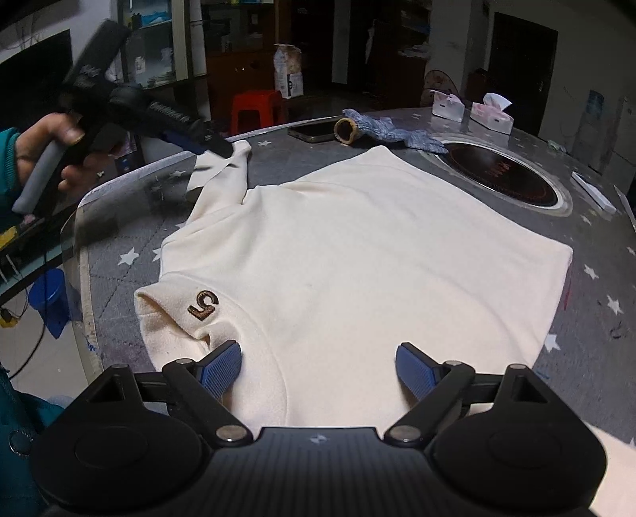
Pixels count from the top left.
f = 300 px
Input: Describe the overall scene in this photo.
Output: A cream garment lies spread over a grey table decorated with white stars, with a black gripper in the foreground and a hand holding a black device at the left. Tissue packs, a dark phone, a blue-grey cloth and a round black panel are also on the table. Behind it is a dim room with a red stool, cabinets and a dark door.
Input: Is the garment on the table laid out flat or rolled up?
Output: Laid out flat
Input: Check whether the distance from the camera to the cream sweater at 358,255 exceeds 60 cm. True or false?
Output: false
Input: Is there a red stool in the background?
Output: Yes, a red stool stands on the floor behind the table.
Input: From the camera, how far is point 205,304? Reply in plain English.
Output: The estimated depth of point 205,304 from the camera is 15 cm.
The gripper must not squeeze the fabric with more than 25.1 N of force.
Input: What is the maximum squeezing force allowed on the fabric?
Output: The maximum squeezing force allowed is 25.1 N.
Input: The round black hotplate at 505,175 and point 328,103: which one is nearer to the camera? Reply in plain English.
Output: Measured from the camera, the closer of the round black hotplate at 505,175 and point 328,103 is the round black hotplate at 505,175.
